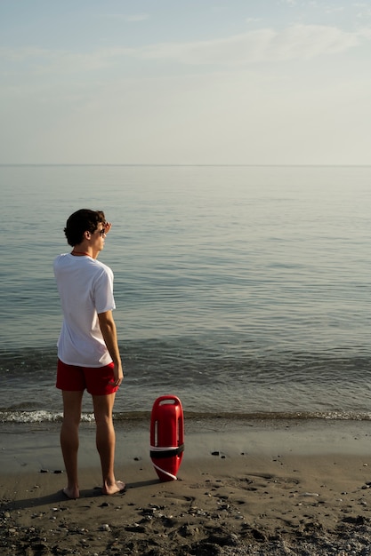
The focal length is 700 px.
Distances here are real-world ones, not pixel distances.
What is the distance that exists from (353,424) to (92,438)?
8.54 ft

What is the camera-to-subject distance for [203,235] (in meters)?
27.1

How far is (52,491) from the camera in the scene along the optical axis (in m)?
5.09

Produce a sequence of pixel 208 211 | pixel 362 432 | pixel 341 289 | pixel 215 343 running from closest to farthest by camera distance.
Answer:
pixel 362 432, pixel 215 343, pixel 341 289, pixel 208 211

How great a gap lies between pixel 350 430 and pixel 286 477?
160 centimetres

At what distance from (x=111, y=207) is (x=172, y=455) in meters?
34.6

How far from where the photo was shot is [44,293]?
15.4 m

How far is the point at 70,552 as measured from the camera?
13.2 ft

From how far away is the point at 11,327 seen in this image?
1196 cm

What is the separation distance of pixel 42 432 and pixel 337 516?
10.3ft

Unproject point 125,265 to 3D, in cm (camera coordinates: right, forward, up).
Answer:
(-170, 1997, 37)

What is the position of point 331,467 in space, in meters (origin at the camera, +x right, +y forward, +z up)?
(1.20, 5.74, -1.56)

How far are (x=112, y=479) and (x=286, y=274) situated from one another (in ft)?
46.2

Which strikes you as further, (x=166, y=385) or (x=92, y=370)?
(x=166, y=385)

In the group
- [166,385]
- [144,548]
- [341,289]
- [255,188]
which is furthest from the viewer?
[255,188]

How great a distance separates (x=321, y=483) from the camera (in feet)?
17.5

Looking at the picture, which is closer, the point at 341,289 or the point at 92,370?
the point at 92,370

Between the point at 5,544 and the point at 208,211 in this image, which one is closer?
the point at 5,544

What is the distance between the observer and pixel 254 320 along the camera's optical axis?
12.7 metres

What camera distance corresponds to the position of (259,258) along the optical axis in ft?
71.1

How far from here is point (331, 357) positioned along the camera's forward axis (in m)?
9.98

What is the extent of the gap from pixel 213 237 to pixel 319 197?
30.1 meters

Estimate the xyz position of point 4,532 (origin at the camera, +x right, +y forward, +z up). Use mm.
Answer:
(-1110, 4273, -1558)
